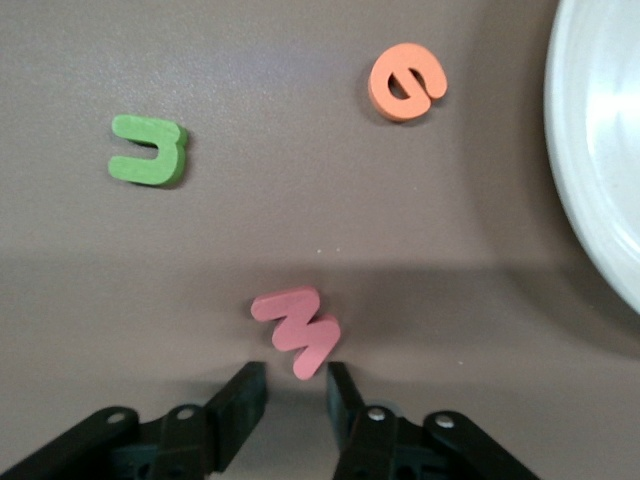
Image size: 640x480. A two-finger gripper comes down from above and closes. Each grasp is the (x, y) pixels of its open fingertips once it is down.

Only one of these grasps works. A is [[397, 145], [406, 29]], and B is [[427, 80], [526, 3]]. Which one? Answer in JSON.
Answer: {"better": "A", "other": "finger_hits_object"}

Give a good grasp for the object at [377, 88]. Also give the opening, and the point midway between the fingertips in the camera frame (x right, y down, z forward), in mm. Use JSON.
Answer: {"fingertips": [[351, 44], [455, 128]], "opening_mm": 49, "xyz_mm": [30, -57, 141]}

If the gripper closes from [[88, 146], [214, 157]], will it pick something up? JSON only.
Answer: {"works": true}

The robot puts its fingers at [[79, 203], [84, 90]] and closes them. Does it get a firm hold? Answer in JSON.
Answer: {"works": false, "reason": "misses"}

